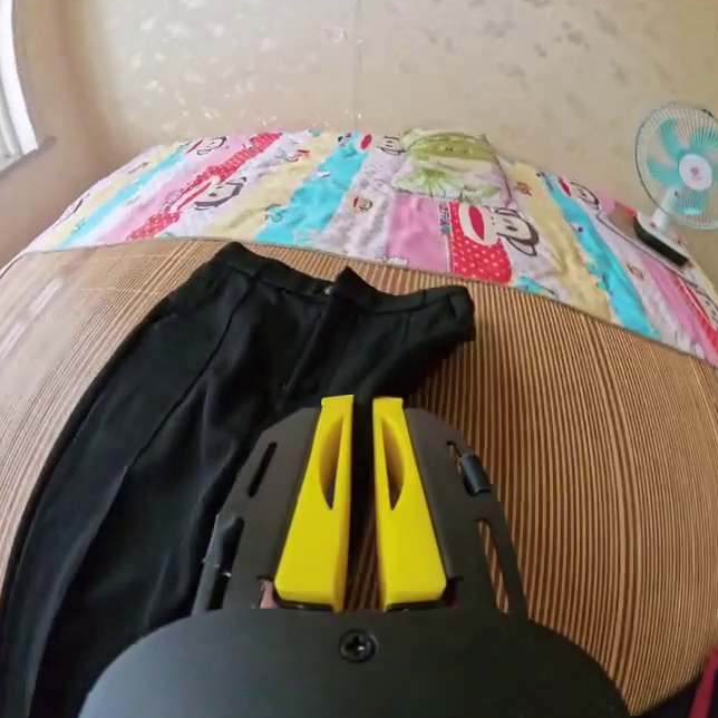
For the spot at pixel <540, 433> and the spot at pixel <613, 331>, whose distance to the camera is larger? Answer in a sentence. Looking at the spot at pixel <540, 433> and the spot at pixel <613, 331>, the one further back is the spot at pixel <613, 331>.
Estimate the camera's range to the spot at pixel <617, 413>. [m] No need to be exact. Answer in a sentence. The z-distance from the camera to the spot at pixel <617, 413> is 0.33 m.
Which of the spot at pixel <243, 163> or the spot at pixel <465, 185> is the shorter distance from the camera? Answer in a sentence. Between the spot at pixel <243, 163> and the spot at pixel <465, 185>, the one closer to the camera is the spot at pixel <465, 185>.
